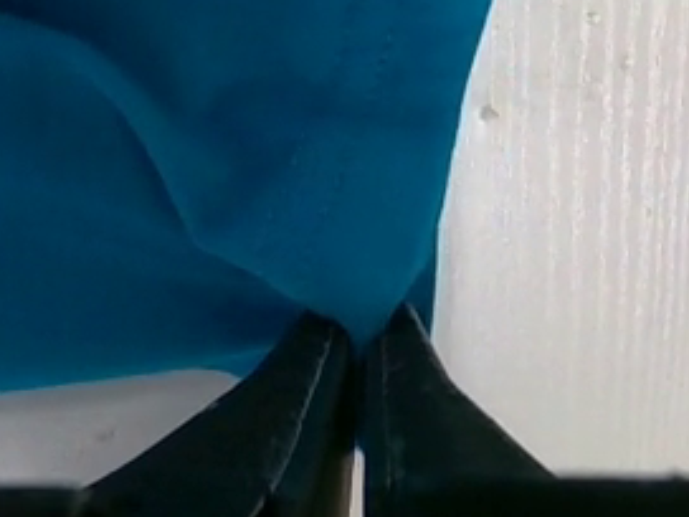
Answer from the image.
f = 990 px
Which is nearest the camera out of pixel column 269, row 54 and pixel column 540, row 447?

pixel column 269, row 54

Please give distance of pixel column 277, row 95 from pixel column 588, row 262. Report lengths in cm. Leave out the unit.

6.9

If I'm looking through this camera, how far away is pixel column 588, row 262 in cm? Leave out the unit.

18.3

